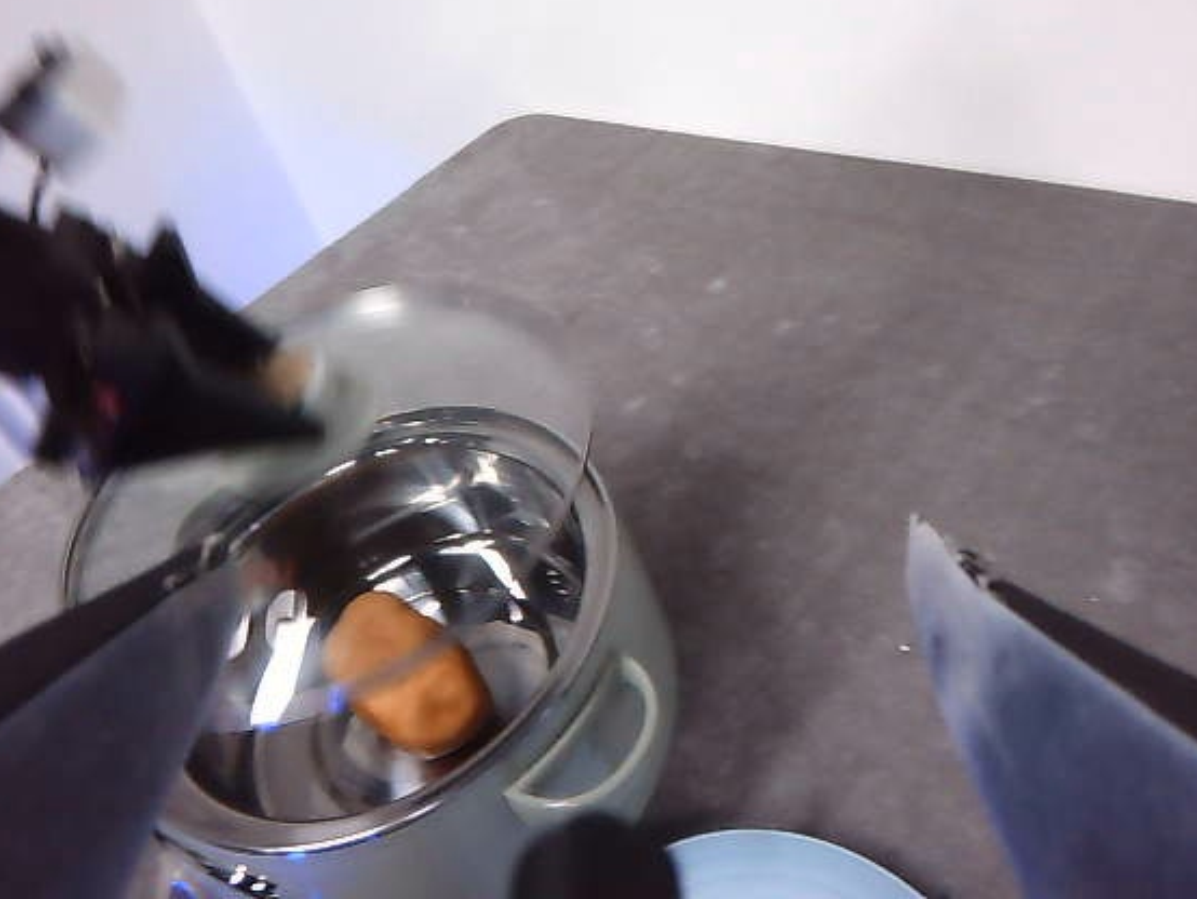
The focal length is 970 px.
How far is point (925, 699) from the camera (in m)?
0.480
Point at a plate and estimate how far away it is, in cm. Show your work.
Location: (724, 865)
Endpoints: (675, 864), (876, 864)
Span in the image = 876 − 675 = 201 px
True span ≈ 8.6 cm
Depth = focal length × true span / span in the image = 970 × 8.6 / 201 = 41.5 cm
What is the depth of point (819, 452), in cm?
62.1
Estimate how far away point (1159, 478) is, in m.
0.540
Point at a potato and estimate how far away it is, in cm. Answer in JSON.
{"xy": [431, 709], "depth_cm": 44.1}
